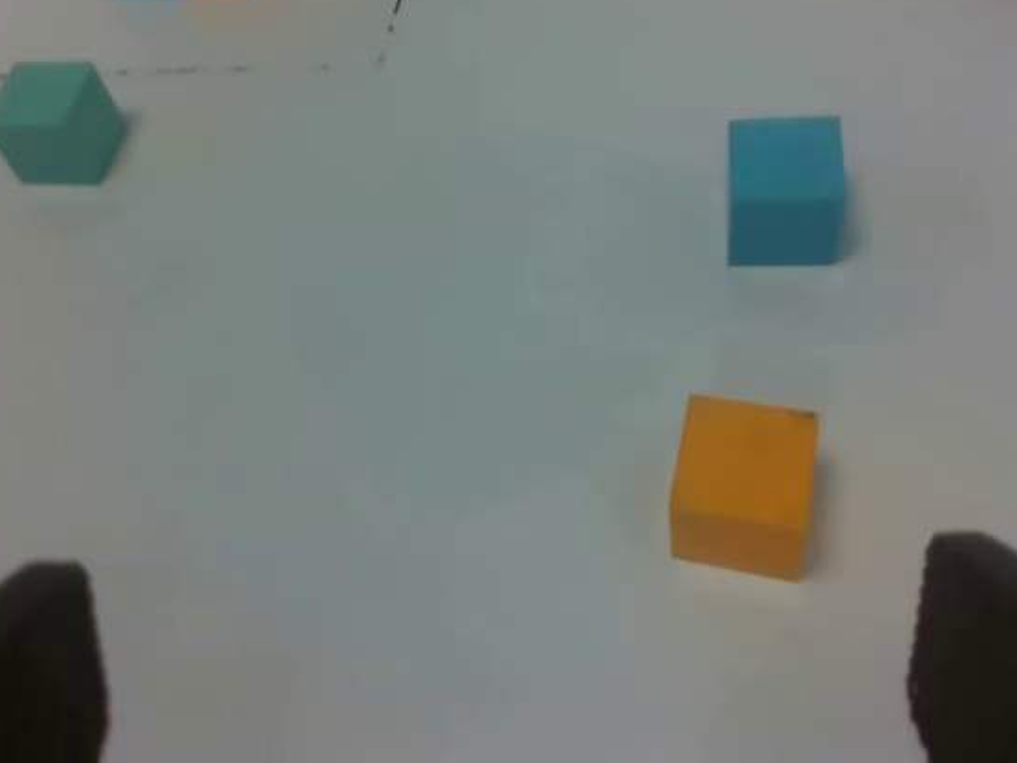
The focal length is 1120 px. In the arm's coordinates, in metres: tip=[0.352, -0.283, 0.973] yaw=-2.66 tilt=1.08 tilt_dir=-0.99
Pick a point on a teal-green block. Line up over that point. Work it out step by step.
Teal-green block: pixel (55, 124)
Going straight down, the gripper lands: below the picture
Gap right in the picture ≈ -0.218 m
Gap up in the picture ≈ 0.335 m
Picture right, in the arm's axes = (cos(yaw), sin(yaw)) = (cos(-2.66), sin(-2.66)) = (-0.886, -0.463)
Picture up, in the arm's axes = (-sin(yaw), cos(yaw)) = (0.463, -0.886)
Move = gap right × picture right + gap up × picture up = -0.218 × (-0.886, -0.463) + 0.335 × (0.463, -0.886) = (0.348, -0.196) m
New position = tip + move = (0.352, -0.283) + (0.348, -0.196) = (0.700, -0.479) m
Length of the move = √(0.348² + (-0.196)²) = 0.399 m
Lined up before moving (within 0.02 m)? 0.399 ≥ 0.02, so no
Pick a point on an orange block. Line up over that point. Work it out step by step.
Orange block: pixel (747, 456)
Going straight down, the gripper lands: below the picture
Gap right in the picture ≈ 0.053 m
Gap up in the picture ≈ 0.136 m
Picture right, in the arm's axes = (cos(yaw), sin(yaw)) = (cos(-2.66), sin(-2.66)) = (-0.886, -0.463)
Picture up, in the arm's axes = (-sin(yaw), cos(yaw)) = (0.463, -0.886)
Move = gap right × picture right + gap up × picture up = 0.053 × (-0.886, -0.463) + 0.136 × (0.463, -0.886) = (0.016, -0.145) m
New position = tip + move = (0.352, -0.283) + (0.016, -0.145) = (0.368, -0.428) m
Length of the move = √(0.016² + (-0.145)²) = 0.146 m
Lined up before moving (within 0.02 m)? 0.146 ≥ 0.02, so no
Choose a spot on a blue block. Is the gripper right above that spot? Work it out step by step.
Blue block: pixel (788, 193)
Going straight down, the gripper lands: below the picture
Gap right in the picture ≈ 0.083 m
Gap up in the picture ≈ 0.240 m
Picture right, in the arm's axes = (cos(yaw), sin(yaw)) = (cos(-2.66), sin(-2.66)) = (-0.886, -0.463)
Picture up, in the arm's axes = (-sin(yaw), cos(yaw)) = (0.463, -0.886)
Move = gap right × picture right + gap up × picture up = 0.083 × (-0.886, -0.463) + 0.240 × (0.463, -0.886) = (0.038, -0.251) m
New position = tip + move = (0.352, -0.283) + (0.038, -0.251) = (0.390, -0.534) m
Length of the move = √(0.038² + (-0.251)²) = 0.254 m
Lined up (within 0.02 m)? 0.254 ≥ 0.02, so no
